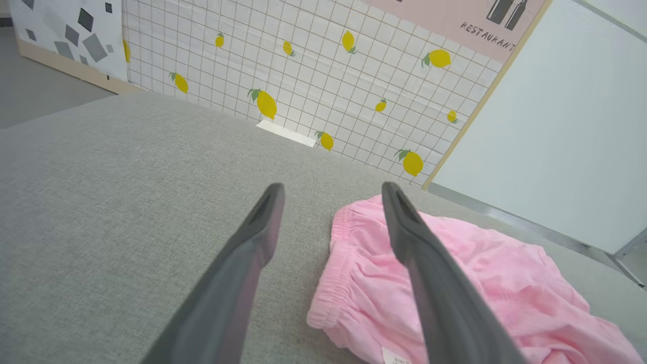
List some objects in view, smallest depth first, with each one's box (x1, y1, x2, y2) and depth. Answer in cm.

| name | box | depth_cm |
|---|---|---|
| pink sweatshirt | [307, 196, 642, 364] | 17.7 |
| lemon print board | [117, 0, 501, 185] | 81.7 |

